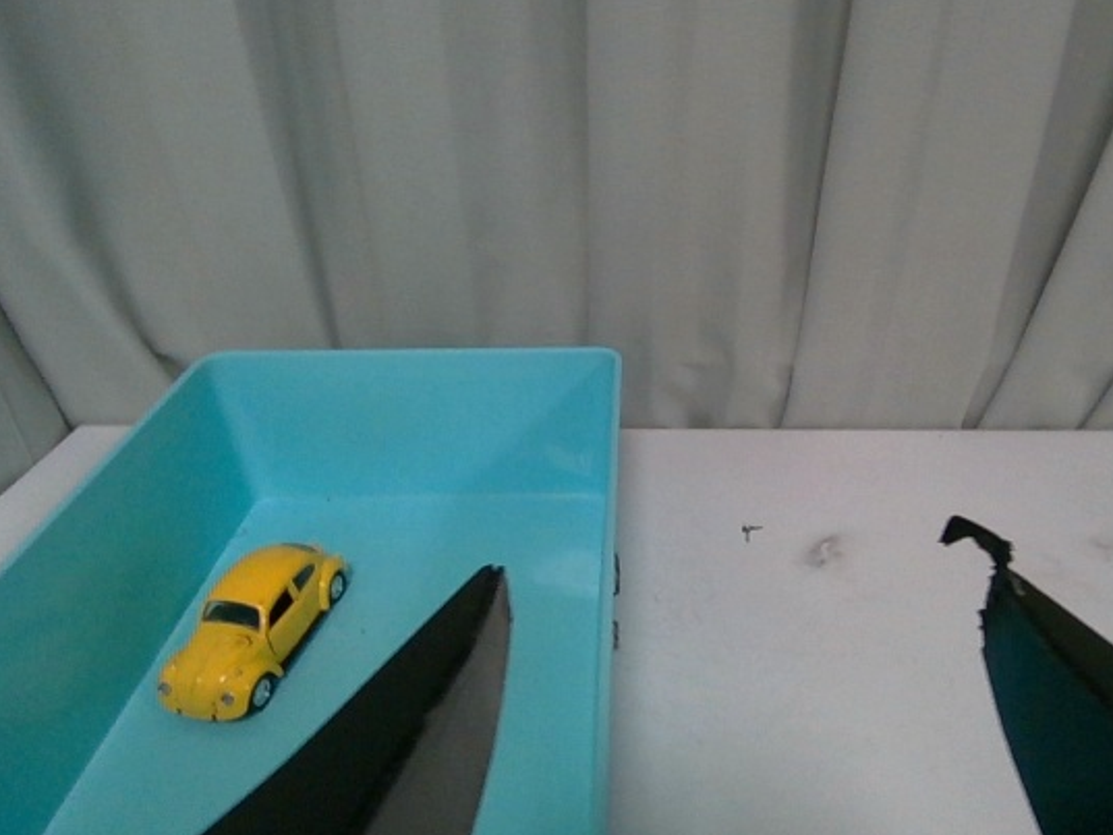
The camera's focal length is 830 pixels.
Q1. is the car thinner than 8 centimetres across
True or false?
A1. True

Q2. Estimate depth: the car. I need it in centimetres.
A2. 38.2

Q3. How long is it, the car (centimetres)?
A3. 9.3

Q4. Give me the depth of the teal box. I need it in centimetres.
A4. 50.7

